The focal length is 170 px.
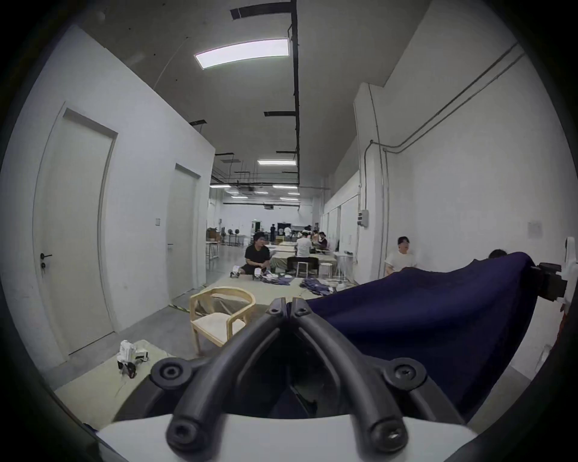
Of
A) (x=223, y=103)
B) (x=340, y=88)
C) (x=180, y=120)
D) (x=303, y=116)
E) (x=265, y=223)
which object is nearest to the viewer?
(x=180, y=120)

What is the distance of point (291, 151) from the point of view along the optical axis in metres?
8.014

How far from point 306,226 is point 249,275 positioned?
5.053 metres

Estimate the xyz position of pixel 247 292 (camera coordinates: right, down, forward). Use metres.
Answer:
(-0.393, 0.581, 1.537)

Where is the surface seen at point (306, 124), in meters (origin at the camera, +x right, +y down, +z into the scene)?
(0.665, -4.002, 5.601)

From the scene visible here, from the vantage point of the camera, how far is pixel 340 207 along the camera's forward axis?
6.145 meters

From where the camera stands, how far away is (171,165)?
82.88 inches

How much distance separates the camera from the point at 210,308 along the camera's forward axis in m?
1.499

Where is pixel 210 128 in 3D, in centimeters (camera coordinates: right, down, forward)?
(-321.8, -421.8, 572.9)

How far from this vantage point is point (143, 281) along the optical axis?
1.681 m

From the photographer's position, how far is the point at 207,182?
3322 mm

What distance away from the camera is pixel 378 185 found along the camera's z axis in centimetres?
321.1

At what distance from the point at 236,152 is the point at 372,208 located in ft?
24.578

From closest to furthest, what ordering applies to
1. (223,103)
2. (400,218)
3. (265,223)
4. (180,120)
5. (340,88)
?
(180,120)
(400,218)
(340,88)
(223,103)
(265,223)

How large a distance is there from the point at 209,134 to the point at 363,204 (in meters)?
6.727

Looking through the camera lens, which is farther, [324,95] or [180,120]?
[324,95]

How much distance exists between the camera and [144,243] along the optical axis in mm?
1723

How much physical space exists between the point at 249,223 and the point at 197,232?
4.766m

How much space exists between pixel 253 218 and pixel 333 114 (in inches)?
218.73

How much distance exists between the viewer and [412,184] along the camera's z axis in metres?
2.711

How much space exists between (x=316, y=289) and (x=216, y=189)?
749.1 cm

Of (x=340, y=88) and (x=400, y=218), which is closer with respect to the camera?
(x=400, y=218)

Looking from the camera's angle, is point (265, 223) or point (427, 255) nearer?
point (427, 255)
